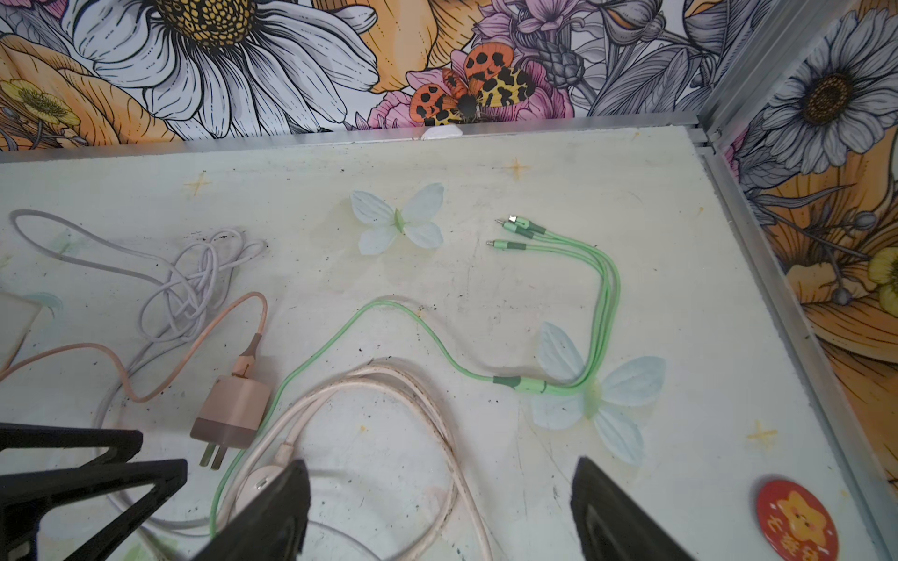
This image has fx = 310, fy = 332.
Cutting the print down the middle and keeping only the right piece, would you still have most of the red badge at pixel (796, 519)?
Answer: yes
If this photo were mirrored by mistake, on which side of the red badge at pixel (796, 519) would the pink plug at pixel (233, 413) appear, left or right?
Answer: right
A horizontal line sweeps up the photo from the bottom edge. Which of the pink plug at pixel (233, 413) or the red badge at pixel (796, 519) does it touch first?
Answer: the red badge
Which edge of the pink plug at pixel (233, 413), left or right as the camera sees it, should a person grab to hold it at the end farthest from the gripper?
Answer: left
